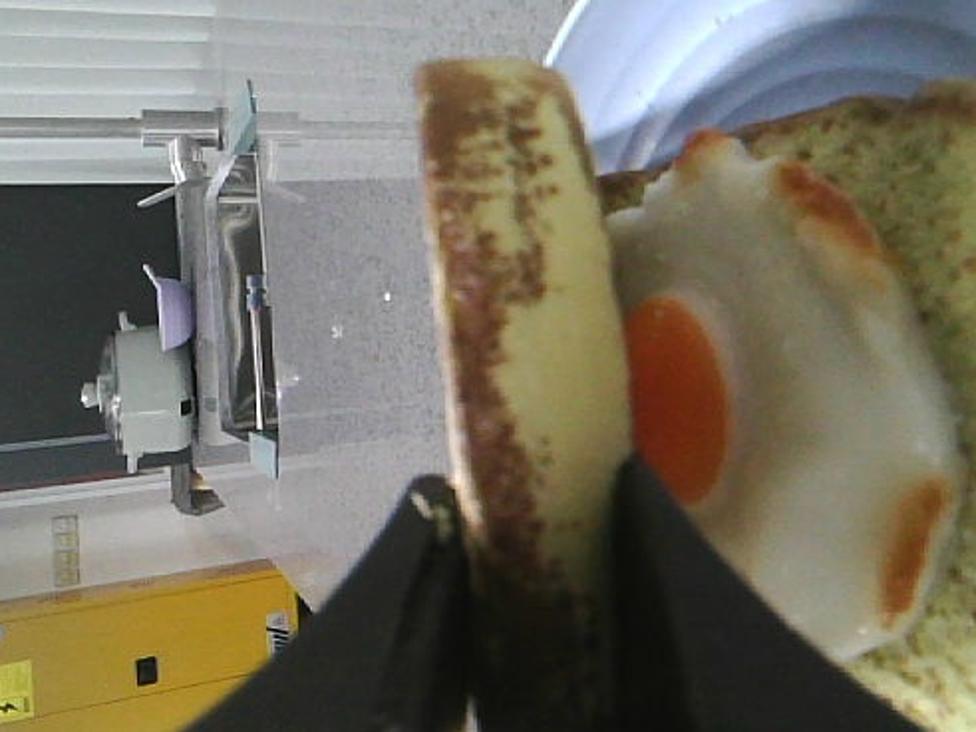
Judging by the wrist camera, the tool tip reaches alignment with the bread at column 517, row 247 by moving up.
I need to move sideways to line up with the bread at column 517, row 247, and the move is 0.3 cm to the left.
